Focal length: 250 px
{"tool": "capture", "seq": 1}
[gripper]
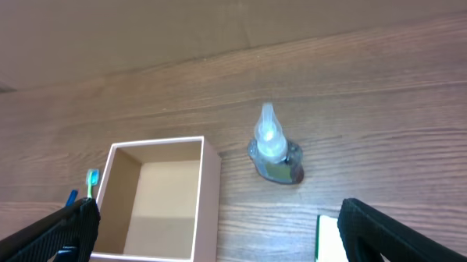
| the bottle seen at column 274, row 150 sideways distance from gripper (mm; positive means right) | +81 |
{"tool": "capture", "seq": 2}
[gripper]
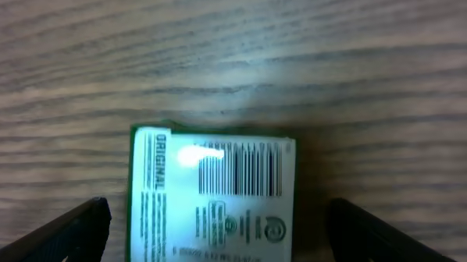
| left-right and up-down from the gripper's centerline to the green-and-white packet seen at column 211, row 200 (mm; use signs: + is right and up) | [-1, +18] |
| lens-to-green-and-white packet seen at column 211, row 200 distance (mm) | 76 |
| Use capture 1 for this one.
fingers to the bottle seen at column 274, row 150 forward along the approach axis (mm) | 230 |
